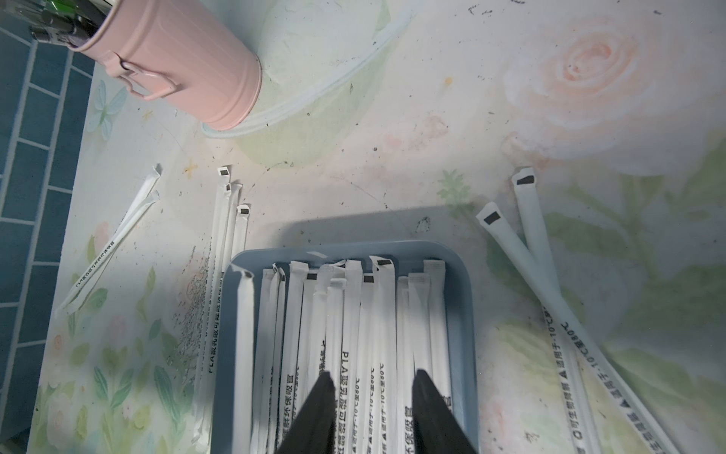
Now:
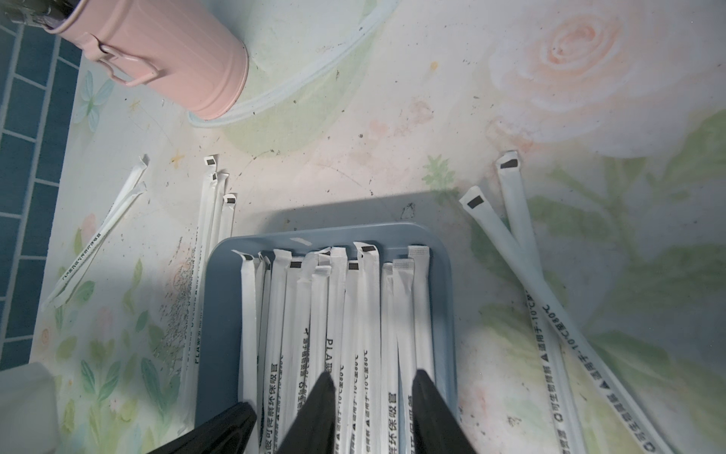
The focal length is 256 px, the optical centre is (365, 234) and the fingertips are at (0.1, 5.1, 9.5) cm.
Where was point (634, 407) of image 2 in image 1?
[655, 427]
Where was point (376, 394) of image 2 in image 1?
[392, 407]
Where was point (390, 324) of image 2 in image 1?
[405, 337]
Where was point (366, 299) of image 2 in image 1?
[381, 312]
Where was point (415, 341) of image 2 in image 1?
[431, 355]
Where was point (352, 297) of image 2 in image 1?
[367, 310]
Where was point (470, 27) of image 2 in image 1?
[485, 43]
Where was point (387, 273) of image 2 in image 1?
[402, 287]
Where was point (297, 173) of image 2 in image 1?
[311, 184]
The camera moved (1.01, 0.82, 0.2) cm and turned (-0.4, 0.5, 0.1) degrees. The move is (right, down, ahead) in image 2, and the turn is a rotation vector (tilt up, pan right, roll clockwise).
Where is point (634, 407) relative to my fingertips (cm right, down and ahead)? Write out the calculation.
In image 1: (655, 427)
Lens distortion: small
Corrected for the turn = (655, 427) rotated by (0.4, -0.5, -0.1) degrees = (649, 422)
Parallax in x = 649 − 634 = 15 px
Pixels from centre = 649 − 365 = 284 px
Depth = (focal length × move right − pixels from centre × move ahead) / parallax = (256 × 1.01 − 284 × 0.2) / 15 = (258.56 − 56.8) / 15 = 201.76 / 15 = 13.5 cm
Right of the camera ≈ 14.3 cm
Down from the camera ≈ 8.5 cm
From the fingertips = (right, down, depth) − fingertips = (14.3, 8.5, 13.5) − (0.1, 5.1, 9.5) = (14.2, 3.4, 4.0) cm
Between the fingers? no
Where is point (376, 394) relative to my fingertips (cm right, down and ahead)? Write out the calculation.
In image 1: (392, 407)
Lens distortion: small
Corrected for the turn = (392, 407) rotated by (0.4, -0.5, -0.1) degrees = (390, 404)
Parallax in x = 390 − 376 = 14 px
Pixels from centre = 390 − 365 = 25 px
Depth = (focal length × move right − pixels from centre × move ahead) / parallax = (256 × 1.01 − 25 × 0.2) / 14 = (258.56 − 5) / 14 = 253.56 / 14 = 18.1 cm
Right of the camera ≈ 0.7 cm
Down from the camera ≈ 10.5 cm
From the fingertips = (right, down, depth) − fingertips = (0.7, 10.5, 18.1) − (0.1, 5.1, 9.5) = (0.6, 5.4, 8.6) cm
Between the fingers? no
